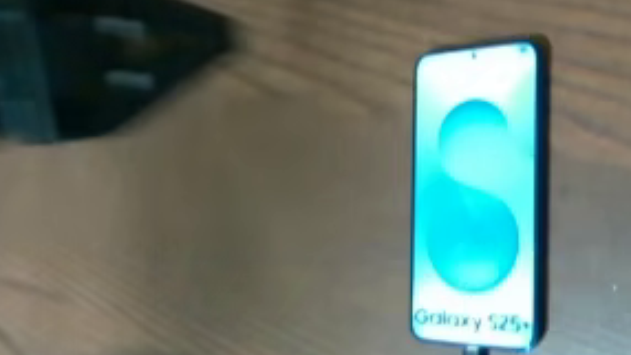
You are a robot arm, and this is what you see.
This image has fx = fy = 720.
Input: Tell me the distance from the viewpoint to the surface at <93, 323>. I need it in m. Leave out the unit.
Output: 0.567
Input: Identify the one closer to the camera: the surface at <206, 325> or the surface at <490, 56>.
Output: surface at <490, 56>
Input: Which has the larger depth value, the surface at <118, 168> or the surface at <435, 188>?
Output: surface at <118, 168>
Input: How much more distant from the viewpoint is the surface at <109, 303> than the surface at <301, 320> in m? Leave out the unit.
Output: 0.114
Input: What's the spatial distance between the surface at <435, 188> and the surface at <93, 323> in m? Leave out the unit.
Output: 0.309
Input: Taking depth into account, what's the distance between the surface at <109, 303> and the surface at <206, 325> in m? Leave out the unit.
Output: 0.101
Input: How far would I have to move to get from the surface at <490, 56> to the surface at <301, 320> in a straight line in m? Leave out the unit.
Output: 0.196
